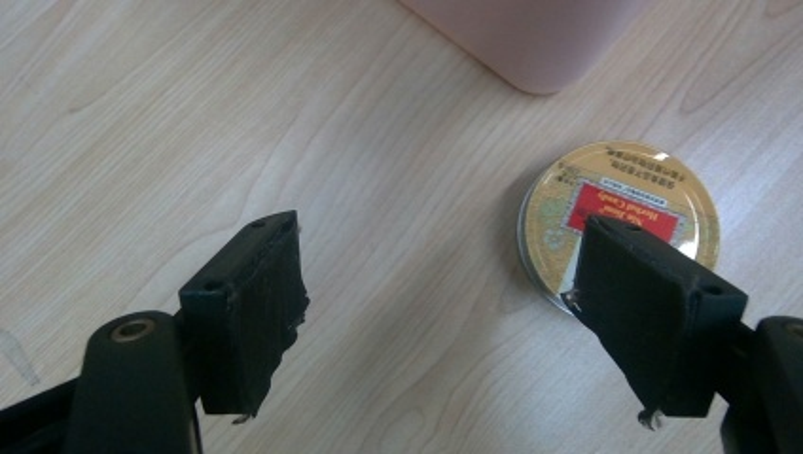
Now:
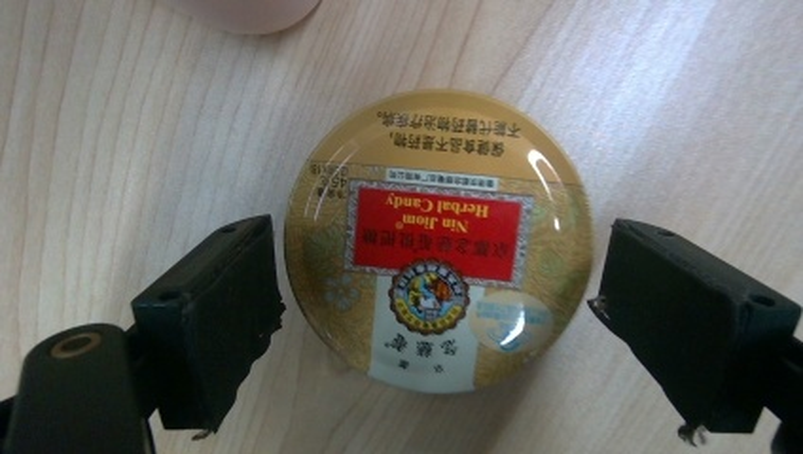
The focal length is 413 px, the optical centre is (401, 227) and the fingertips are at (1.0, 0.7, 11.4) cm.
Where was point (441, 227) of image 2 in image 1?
[626, 219]
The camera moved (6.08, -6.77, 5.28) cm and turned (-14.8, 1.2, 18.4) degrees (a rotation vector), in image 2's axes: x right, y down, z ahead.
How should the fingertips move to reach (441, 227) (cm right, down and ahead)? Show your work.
Match in image 1: (626, 219)
Lens distortion: small
Without the rotation = (626, 219) rotated by (14.8, -1.2, -18.4) degrees = (596, 37)
Parallax in y = 37 − 227 = -190 px
Pixels from centre = 37 − 227 = -190 px
Depth = (focal length × move down − pixels from centre × move ahead) ÷ parallax = (413 × (-6.77) − (-190) × 5.28) ÷ (-190) = (-2796.01 − (-1003.2)) ÷ (-190) = -1792.81 ÷ (-190) = 9.4 cm
Right of the camera = (x − centre x) × depth ÷ focal length = (441 − 401) × 9.4 ÷ 413 = 0.9 cm
Down from the camera = (y − centre y) × depth ÷ focal length = (227 − 227) × 9.4 ÷ 413 = 0.0 cm
From the fingertips = (right, down, depth) − fingertips = (0.9, 0.0, 9.4) − (1.0, 0.7, 11.4) = (-0.1, -0.7, -2.0) cm
Between the fingers? maybe
